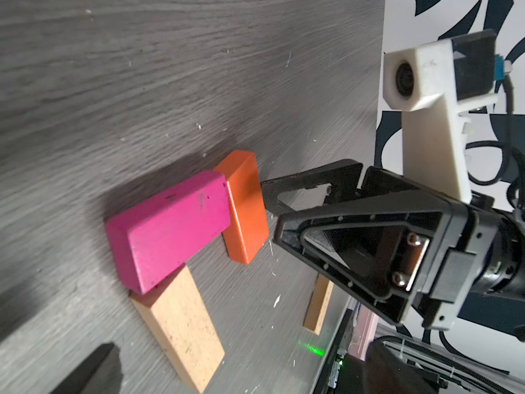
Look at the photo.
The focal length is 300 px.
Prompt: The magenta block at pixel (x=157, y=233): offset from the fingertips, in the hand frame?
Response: left by 3.1 centimetres, up by 2.1 centimetres and forward by 3.7 centimetres

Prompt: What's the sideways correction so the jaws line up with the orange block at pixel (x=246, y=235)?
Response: right by 0.7 centimetres

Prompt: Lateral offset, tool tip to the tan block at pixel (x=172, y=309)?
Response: left by 2.9 centimetres

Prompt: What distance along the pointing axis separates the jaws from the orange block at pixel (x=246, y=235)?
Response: 8.2 centimetres

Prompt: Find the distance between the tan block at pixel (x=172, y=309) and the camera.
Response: 13.5 centimetres

